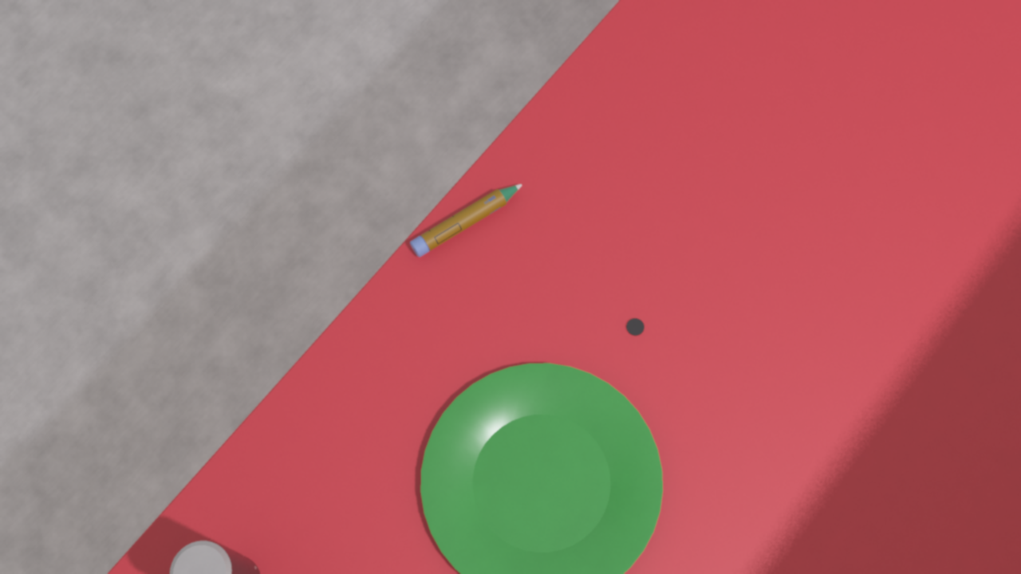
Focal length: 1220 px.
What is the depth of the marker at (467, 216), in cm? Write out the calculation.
True size ≈ 13.3 cm
Opposite edges: (413, 250), (521, 184)
Apparent size = √((521 − 413)² + (250 − 184)²) = 127 px
Depth = focal length × true size ÷ apparent size = 1220 × 13.3 ÷ 127 = 127.8 cm
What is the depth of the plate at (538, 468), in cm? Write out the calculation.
True size ≈ 23.3 cm
Opposite edges: (421, 468), (661, 468)
Apparent size = 661 − 421 = 240 px
Depth = focal length × true size ÷ apparent size = 1220 × 23.3 ÷ 240 = 118.4 cm
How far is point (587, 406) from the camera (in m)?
1.210
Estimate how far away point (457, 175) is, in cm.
202.4
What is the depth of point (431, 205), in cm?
200.8
